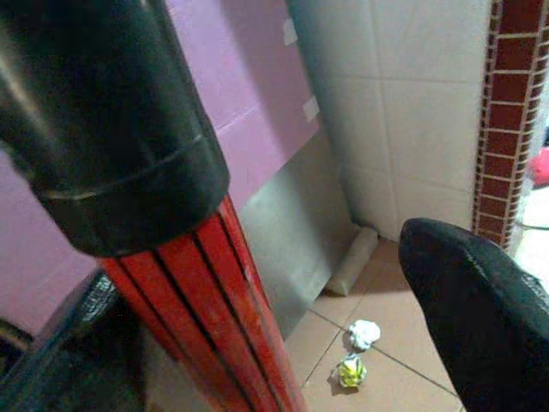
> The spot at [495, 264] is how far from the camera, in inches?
approx. 2.6 inches
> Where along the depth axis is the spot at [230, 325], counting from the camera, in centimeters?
approx. 6.4 centimeters
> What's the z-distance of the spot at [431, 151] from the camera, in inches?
approx. 26.4 inches
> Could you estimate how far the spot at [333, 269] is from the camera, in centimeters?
approx. 88.2 centimeters
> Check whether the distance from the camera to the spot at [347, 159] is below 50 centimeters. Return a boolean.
false
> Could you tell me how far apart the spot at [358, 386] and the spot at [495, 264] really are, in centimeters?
approx. 80.9 centimeters
